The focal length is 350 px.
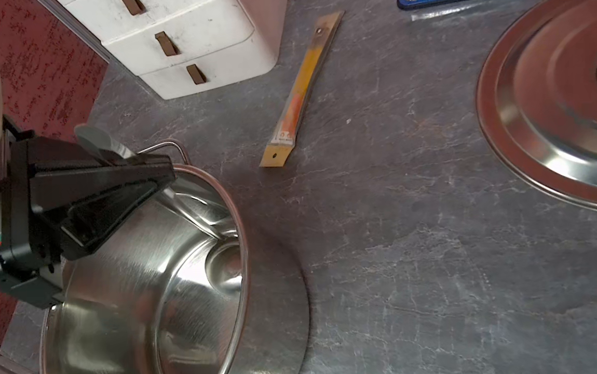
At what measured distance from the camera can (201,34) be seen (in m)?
0.534

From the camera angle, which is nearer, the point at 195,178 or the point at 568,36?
the point at 195,178

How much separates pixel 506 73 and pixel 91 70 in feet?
2.974

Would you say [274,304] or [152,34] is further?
[152,34]

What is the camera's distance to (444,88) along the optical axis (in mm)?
467

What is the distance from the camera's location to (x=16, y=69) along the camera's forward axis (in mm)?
707

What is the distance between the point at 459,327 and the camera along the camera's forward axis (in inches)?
14.02

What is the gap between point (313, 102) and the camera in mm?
540

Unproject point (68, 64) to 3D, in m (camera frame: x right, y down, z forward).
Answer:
(-0.574, -0.283, 0.816)

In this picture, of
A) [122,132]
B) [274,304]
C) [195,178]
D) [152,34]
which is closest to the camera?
[274,304]

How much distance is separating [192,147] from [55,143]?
0.424 m

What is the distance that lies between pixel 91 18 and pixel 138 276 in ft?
1.264

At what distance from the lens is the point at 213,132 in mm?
603

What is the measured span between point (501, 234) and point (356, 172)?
168 millimetres

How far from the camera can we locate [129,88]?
77.4cm

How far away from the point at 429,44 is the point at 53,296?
50.2 cm

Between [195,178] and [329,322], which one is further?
[329,322]

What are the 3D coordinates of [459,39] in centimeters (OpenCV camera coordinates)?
(20.0, -17.3, 48.6)

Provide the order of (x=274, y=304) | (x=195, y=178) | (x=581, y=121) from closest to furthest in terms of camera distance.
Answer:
(x=274, y=304) → (x=195, y=178) → (x=581, y=121)

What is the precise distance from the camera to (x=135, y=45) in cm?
56.6

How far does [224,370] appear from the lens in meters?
0.247

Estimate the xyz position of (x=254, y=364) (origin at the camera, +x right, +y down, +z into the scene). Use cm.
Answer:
(-3.9, 14.2, 28.9)

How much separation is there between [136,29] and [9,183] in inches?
17.52
